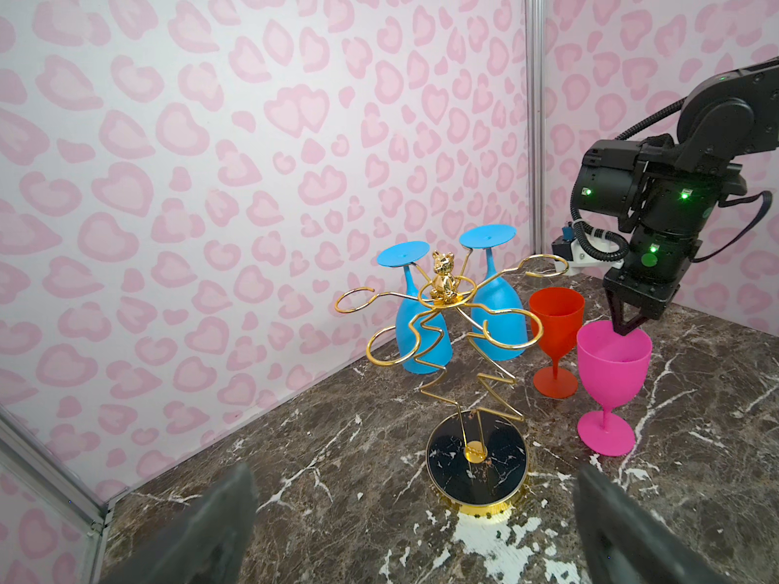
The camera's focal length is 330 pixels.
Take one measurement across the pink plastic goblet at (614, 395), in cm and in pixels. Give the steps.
True size ≈ 17.4 cm
Edges: (614, 332), (614, 456)
Size in the image = 456 - 332 = 124 px
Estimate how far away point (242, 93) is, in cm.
56.0
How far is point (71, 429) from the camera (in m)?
0.563
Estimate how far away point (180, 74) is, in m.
0.512
